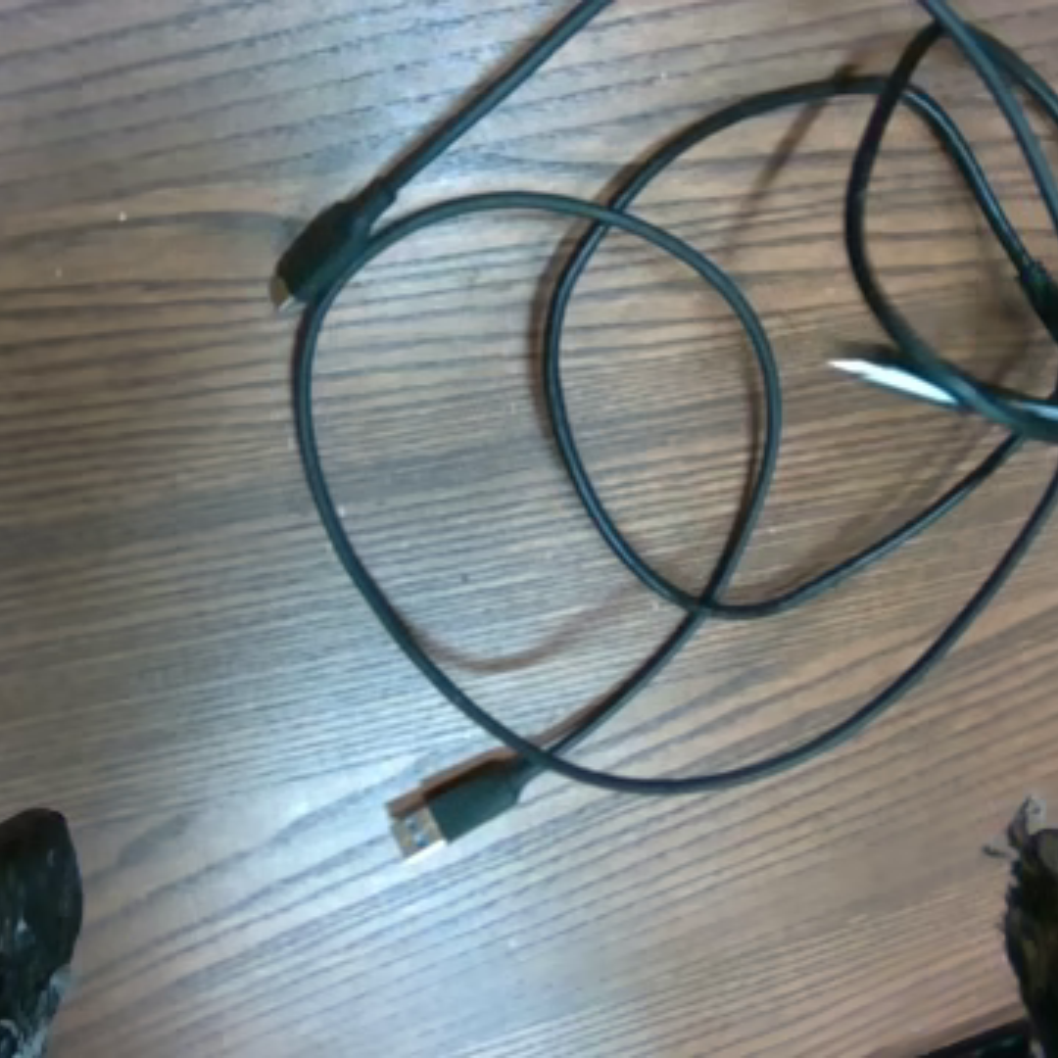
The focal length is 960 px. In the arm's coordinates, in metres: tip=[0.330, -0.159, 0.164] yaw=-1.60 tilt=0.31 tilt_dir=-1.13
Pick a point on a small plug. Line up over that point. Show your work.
Small plug: at (465, 797)
Where the gripper would land: (372, 461)
Offset right in the image ≈ 0.022 m
Offset up in the image ≈ -0.103 m
Image right, in the arm's axes = (cos(yaw), sin(yaw)) = (cos(-1.60), sin(-1.60)) = (-0.029, -1.000)
Image up, in the arm's axes = (-sin(yaw), cos(yaw)) = (1.000, -0.029)
Move = offset right × image right + offset up × image up = 0.022 × (-0.029, -1.000) + (-0.103) × (1.000, -0.029) = (-0.104, -0.019) m
Goal = tip + move = (0.330, -0.159) + (-0.104, -0.019) = (0.226, -0.178) m
Length of the move = √((-0.104)² + (-0.019)²) = 0.106 m
Already lined up (within 0.02 m)? 0.106 ≥ 0.02, so no
